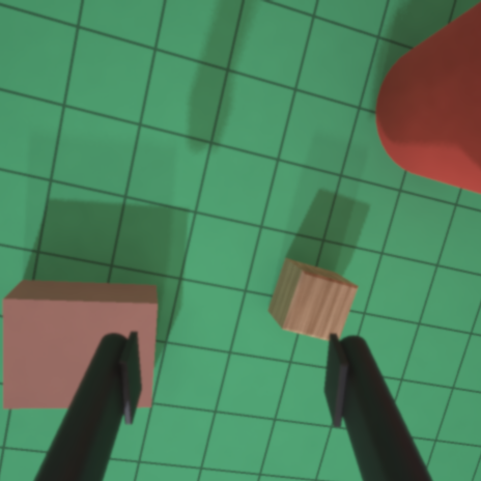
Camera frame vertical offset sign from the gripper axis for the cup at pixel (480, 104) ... Up
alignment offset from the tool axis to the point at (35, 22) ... Left by 8.1 centimeters; up by 10.7 centimeters
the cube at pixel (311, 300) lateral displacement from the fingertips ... Right by 3.4 centimeters
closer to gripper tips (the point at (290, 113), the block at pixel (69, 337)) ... The block at pixel (69, 337)
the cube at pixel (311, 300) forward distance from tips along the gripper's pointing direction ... 5.1 centimeters
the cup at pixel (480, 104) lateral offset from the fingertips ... Right by 7.2 centimeters
